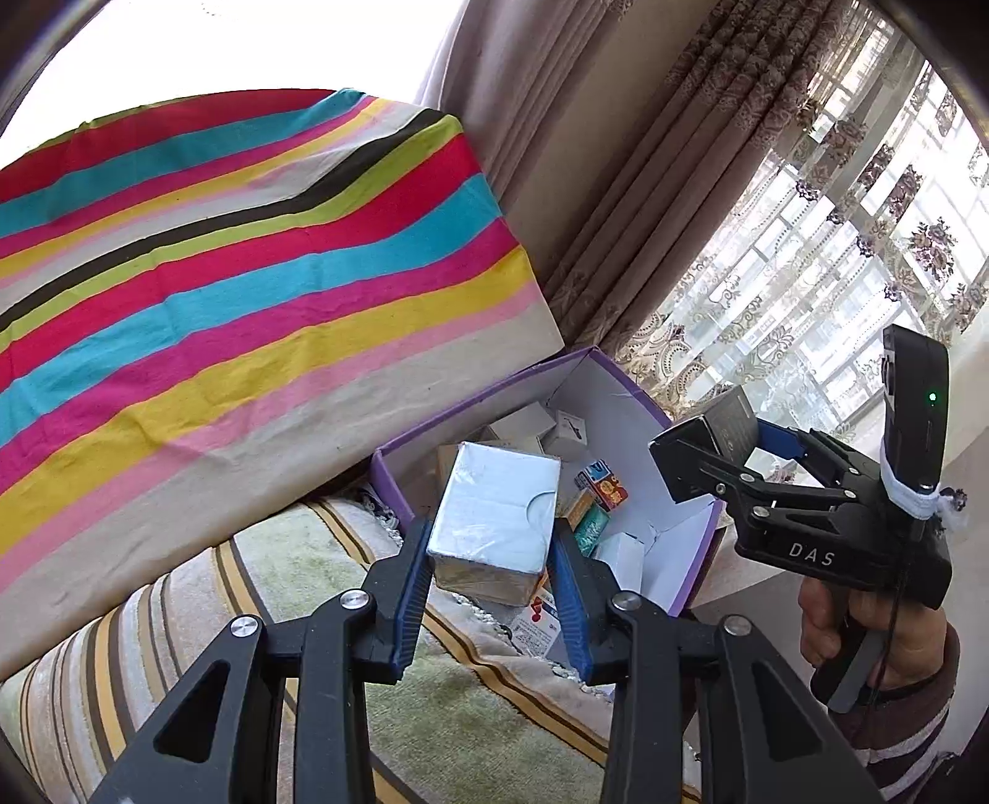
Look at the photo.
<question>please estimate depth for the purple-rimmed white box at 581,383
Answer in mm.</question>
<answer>Estimated at 441mm.</answer>
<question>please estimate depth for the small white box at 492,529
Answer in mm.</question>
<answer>Estimated at 102mm.</answer>
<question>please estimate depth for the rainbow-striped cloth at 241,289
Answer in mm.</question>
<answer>Estimated at 269mm.</answer>
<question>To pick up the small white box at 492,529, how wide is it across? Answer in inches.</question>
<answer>Best guess: 1.3in.</answer>
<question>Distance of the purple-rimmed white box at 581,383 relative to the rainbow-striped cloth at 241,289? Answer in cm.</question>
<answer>37.7cm</answer>
